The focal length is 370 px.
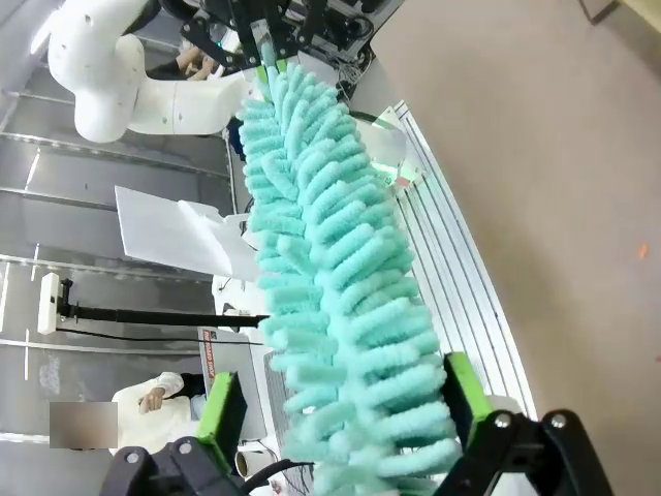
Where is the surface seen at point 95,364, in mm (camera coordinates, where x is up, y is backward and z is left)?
(-708, -2021, 1535)

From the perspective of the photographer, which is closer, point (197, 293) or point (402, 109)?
point (402, 109)

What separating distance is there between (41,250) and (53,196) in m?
0.460

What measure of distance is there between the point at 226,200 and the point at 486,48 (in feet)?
9.799

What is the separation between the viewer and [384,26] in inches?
30.45

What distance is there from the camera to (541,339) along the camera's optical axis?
449mm

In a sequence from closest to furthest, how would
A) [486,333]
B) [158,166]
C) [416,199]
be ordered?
1. [486,333]
2. [416,199]
3. [158,166]

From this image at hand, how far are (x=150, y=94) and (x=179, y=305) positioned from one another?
2.328 metres

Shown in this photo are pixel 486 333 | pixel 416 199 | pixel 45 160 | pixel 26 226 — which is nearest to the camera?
pixel 486 333

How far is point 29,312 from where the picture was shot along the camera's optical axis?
1850mm

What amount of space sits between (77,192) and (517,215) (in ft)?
9.763

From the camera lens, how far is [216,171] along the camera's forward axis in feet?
11.011

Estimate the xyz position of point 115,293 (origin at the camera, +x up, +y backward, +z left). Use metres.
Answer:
(-0.271, -2.317, 1.522)

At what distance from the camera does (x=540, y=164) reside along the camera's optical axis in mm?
473

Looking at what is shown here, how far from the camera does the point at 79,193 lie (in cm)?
240.8

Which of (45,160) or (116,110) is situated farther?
(45,160)

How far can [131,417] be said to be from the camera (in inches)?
55.00

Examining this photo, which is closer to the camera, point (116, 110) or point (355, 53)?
point (116, 110)

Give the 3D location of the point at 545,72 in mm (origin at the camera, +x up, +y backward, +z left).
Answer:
(283, -463, -333)

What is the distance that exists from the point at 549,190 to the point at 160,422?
1713 mm

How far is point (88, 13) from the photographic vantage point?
13.15 inches

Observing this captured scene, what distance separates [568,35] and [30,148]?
3383mm

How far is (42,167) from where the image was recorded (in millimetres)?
2264
